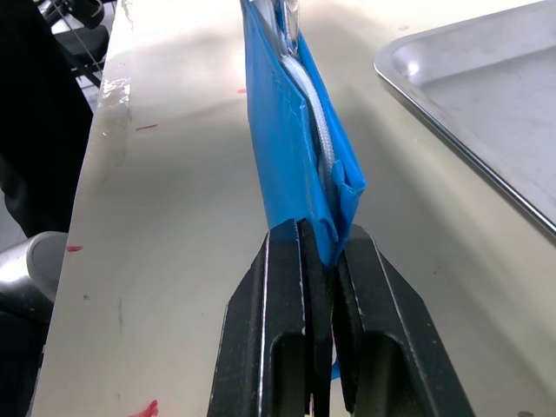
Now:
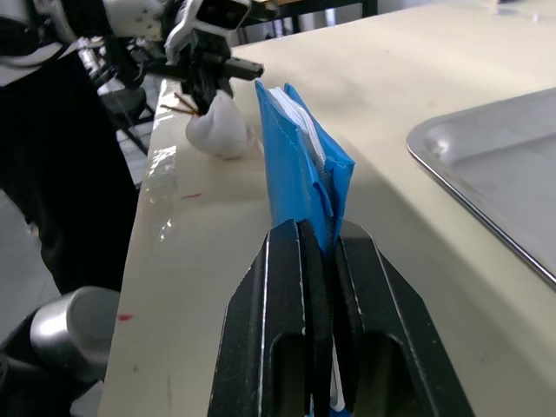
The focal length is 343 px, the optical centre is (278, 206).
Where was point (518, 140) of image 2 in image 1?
[491, 61]
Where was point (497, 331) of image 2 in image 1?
[454, 244]
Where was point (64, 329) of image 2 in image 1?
[26, 275]
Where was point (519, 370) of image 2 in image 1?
[471, 278]
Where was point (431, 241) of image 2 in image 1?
[395, 161]
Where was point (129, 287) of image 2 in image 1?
[78, 220]
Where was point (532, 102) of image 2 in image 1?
[509, 18]
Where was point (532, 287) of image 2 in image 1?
[492, 202]
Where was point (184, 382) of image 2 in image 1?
[136, 307]
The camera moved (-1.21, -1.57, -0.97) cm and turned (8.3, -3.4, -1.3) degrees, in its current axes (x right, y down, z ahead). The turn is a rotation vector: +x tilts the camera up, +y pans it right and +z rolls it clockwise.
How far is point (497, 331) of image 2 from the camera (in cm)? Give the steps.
In image 1: (454, 244)
Lens distortion: small
Corrected for the turn = (454, 244) rotated by (-8.3, 3.4, 1.3) degrees = (485, 302)
Disparity in y = 302 - 331 = -29 px
Pixels from centre = 302 - 206 = 96 px
Depth = (focal length * move down - pixels from centre * move ahead) / disparity = (343 * (-1.57) - 96 * (-0.97)) / (-29) = (-538.51 - (-93.12)) / (-29) = -445.39 / (-29) = 15.4 cm
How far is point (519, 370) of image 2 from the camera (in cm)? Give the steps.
In image 1: (471, 278)
Lens distortion: small
Corrected for the turn = (471, 278) rotated by (-8.3, 3.4, 1.3) degrees = (506, 341)
Disparity in y = 341 - 370 = -29 px
Pixels from centre = 341 - 206 = 135 px
Depth = (focal length * move down - pixels from centre * move ahead) / disparity = (343 * (-1.57) - 135 * (-0.97)) / (-29) = (-538.51 - (-130.95)) / (-29) = -407.56 / (-29) = 14.1 cm
